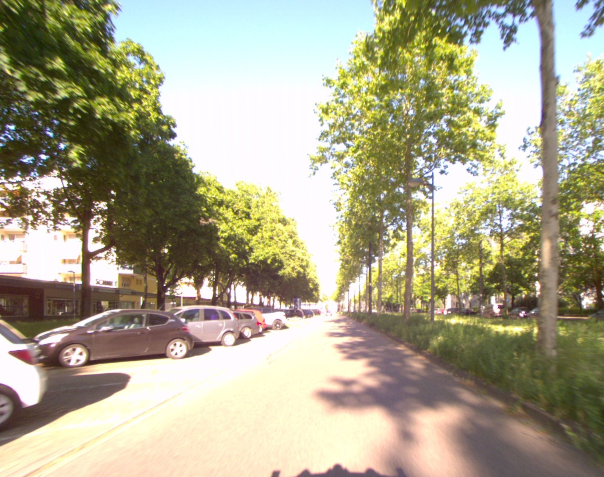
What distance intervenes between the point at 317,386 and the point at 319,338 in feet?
38.4

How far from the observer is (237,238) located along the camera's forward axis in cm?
3693

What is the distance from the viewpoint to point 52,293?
35913 millimetres

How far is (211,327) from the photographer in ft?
46.4

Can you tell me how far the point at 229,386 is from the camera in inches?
312

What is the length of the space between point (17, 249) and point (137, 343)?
2031 inches

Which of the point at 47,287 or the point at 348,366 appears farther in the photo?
the point at 47,287

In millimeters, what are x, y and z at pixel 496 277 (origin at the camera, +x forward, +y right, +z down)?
(51994, 28804, 5640)

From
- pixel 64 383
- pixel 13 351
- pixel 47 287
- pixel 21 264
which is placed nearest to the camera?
pixel 13 351

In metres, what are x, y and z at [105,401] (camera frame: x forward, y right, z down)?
(6.70, -3.55, 2.96)

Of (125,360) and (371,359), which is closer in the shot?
(125,360)

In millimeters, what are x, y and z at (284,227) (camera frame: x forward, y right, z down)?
(55343, -2179, -1397)

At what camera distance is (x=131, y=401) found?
6.70 m

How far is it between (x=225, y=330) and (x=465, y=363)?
9.79 meters

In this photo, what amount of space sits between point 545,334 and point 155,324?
10.8 metres

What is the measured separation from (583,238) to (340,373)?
131 ft

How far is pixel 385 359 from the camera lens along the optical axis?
10.8 meters

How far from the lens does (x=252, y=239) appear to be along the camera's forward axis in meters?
37.7

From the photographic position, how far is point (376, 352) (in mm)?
12396

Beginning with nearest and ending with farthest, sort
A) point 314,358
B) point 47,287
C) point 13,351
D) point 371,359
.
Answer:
point 13,351 → point 371,359 → point 314,358 → point 47,287

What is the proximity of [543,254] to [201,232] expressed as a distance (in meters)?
18.9

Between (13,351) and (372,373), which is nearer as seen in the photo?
(13,351)

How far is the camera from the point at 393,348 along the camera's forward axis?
13.4 meters
